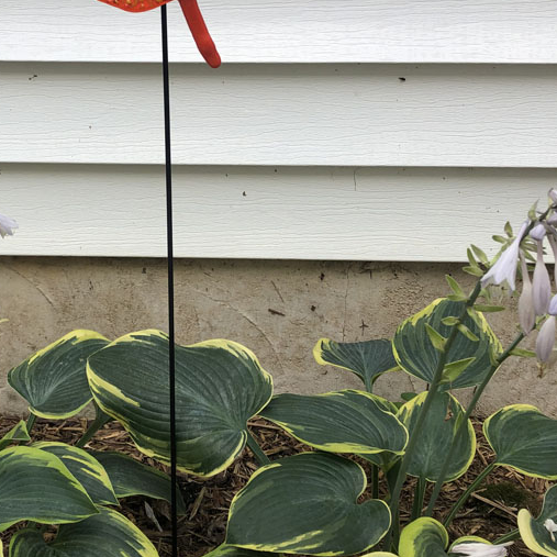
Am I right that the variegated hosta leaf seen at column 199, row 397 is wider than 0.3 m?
no
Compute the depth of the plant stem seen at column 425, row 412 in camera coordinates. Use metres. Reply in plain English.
The plant stem seen at column 425, row 412 appears at a camera distance of 0.883 m.
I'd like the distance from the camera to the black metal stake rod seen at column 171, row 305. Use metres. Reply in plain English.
From where the picture was taken, the black metal stake rod seen at column 171, row 305 is about 0.844 m away.
